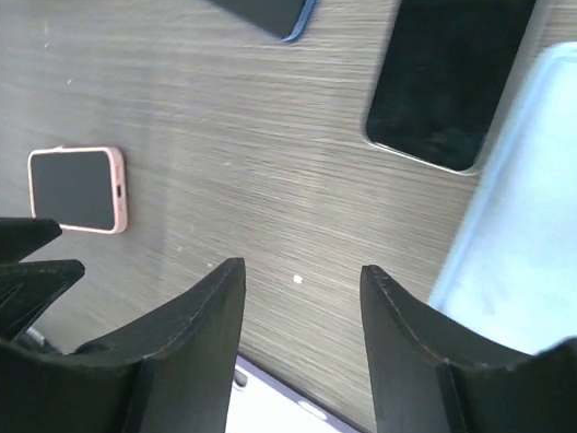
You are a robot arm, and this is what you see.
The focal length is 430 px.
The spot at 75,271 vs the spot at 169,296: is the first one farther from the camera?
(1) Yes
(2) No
2
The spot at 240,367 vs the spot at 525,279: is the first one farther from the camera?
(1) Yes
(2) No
1
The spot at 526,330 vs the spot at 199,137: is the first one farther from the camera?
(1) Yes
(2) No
2
